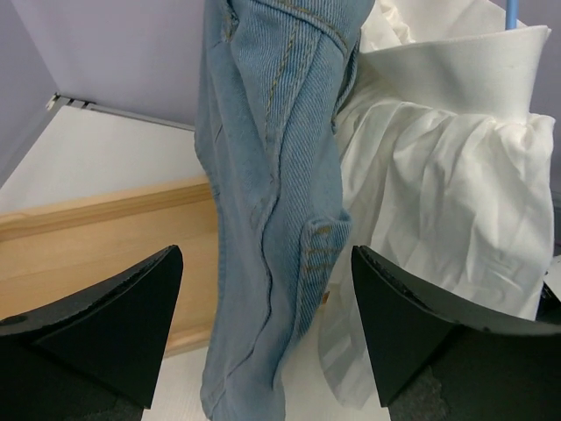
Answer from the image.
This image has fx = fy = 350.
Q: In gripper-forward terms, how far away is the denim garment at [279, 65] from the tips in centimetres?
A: ~3.6 cm
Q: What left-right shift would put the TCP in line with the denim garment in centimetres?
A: Right: 0.5 cm
